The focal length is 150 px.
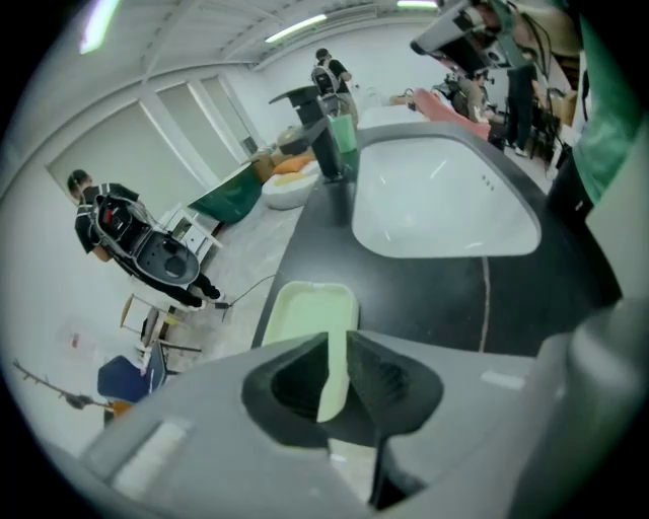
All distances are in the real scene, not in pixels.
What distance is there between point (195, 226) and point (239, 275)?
0.892 meters

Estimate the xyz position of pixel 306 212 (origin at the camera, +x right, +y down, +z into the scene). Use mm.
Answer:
(-43, -80, 265)

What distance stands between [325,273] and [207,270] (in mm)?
2132

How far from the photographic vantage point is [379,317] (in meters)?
0.137

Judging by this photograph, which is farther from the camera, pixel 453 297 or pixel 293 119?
pixel 293 119

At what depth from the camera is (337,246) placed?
20.2 centimetres

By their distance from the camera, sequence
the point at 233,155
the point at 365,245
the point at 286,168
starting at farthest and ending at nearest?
the point at 233,155, the point at 286,168, the point at 365,245

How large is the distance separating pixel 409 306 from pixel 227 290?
1.640 metres

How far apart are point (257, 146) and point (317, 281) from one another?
4237 mm

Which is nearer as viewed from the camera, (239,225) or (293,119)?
(239,225)

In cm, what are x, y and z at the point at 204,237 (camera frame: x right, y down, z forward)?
(-156.2, -24.2, 157.7)

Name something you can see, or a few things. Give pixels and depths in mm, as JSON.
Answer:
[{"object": "soap dish", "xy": [309, 303], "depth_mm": 170}]

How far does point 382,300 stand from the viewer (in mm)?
145

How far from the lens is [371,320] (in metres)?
0.139

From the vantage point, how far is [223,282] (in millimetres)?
1408

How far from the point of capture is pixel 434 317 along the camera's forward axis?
0.117 metres

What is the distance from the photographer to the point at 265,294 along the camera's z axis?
115.9 cm

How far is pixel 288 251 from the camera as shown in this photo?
22.6cm
